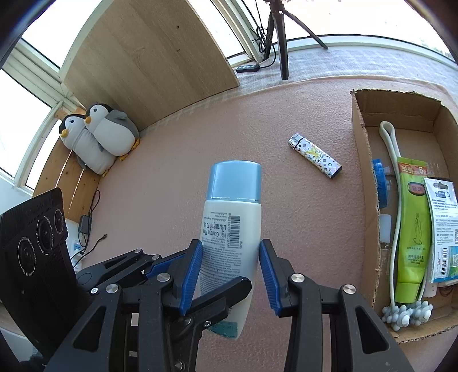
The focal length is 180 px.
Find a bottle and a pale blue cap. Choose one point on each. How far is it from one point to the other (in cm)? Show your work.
Bottle: pixel (231, 219), depth ≈ 11.6 cm
Pale blue cap: pixel (234, 180), depth ≈ 12.0 cm
Gap in the image plane ≈ 2.6 cm
Depth gap = 12.0 - 11.6 = 0.4 cm
Straight-line distance = √(gap in the image plane² + depth gap²) = √(2.6² + 0.4²) = 2.6 cm
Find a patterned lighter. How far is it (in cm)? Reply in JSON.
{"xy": [311, 151], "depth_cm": 20.5}
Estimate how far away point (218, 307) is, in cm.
8.4
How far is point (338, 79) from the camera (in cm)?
23.2
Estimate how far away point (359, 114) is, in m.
0.13
